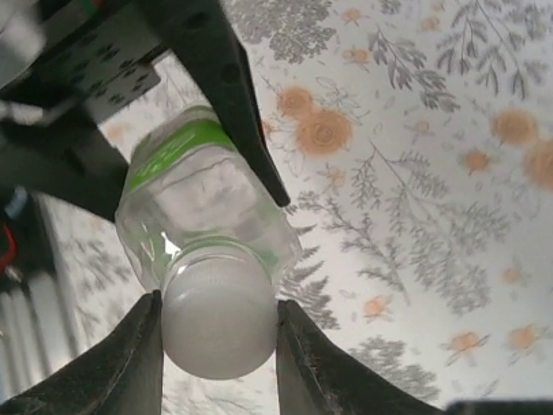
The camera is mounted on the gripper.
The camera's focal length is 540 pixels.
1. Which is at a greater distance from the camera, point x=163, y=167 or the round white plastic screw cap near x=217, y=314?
point x=163, y=167
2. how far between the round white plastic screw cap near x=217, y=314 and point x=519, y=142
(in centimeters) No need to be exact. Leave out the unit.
34
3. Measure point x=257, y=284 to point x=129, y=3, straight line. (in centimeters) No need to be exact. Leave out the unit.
9
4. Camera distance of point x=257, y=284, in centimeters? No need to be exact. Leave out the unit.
14
